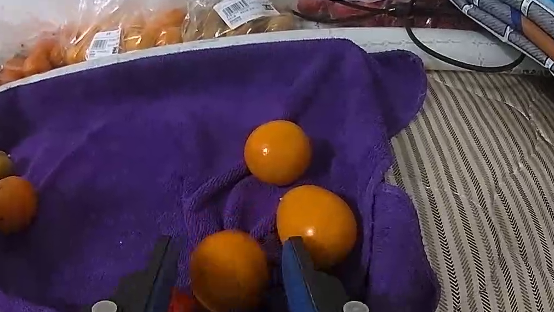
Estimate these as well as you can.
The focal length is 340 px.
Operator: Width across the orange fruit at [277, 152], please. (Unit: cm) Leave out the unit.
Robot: 3.4
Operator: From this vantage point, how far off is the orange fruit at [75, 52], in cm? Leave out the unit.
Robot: 36.6
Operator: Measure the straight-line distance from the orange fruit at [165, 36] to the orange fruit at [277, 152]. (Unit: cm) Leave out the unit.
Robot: 20.8
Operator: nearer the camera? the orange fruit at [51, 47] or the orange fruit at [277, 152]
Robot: orange fruit at [277, 152]
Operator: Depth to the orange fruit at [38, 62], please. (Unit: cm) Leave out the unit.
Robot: 37.4
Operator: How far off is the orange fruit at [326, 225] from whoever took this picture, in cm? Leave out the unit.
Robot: 12.3
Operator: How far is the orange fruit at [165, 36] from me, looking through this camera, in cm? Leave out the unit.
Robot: 31.3
